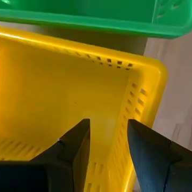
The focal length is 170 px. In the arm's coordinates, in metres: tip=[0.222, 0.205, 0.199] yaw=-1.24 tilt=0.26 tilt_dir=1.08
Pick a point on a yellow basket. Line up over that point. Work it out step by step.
Yellow basket: pixel (31, 101)
Going straight down, the gripper lands at: (120, 99)
Offset right in the picture ≈ -0.116 m
Offset up in the picture ≈ -0.005 m
Picture right, in the arm's axes = (cos(yaw), sin(yaw)) = (cos(-1.24), sin(-1.24)) = (0.325, -0.946)
Picture up, in the arm's axes = (-sin(yaw), cos(yaw)) = (0.946, 0.325)
Move = offset right * picture right + offset up * picture up = -0.116 * (0.325, -0.946) + (-0.005) * (0.946, 0.325) = (-0.042, 0.108) m
Target = tip + move = (0.222, 0.205) + (-0.042, 0.108) = (0.180, 0.313) m
Length of the move = sqrt((-0.042)^2 + 0.108^2) = 0.116 m
Lined up already (within 0.02 m)? 0.116 >= 0.02, so no
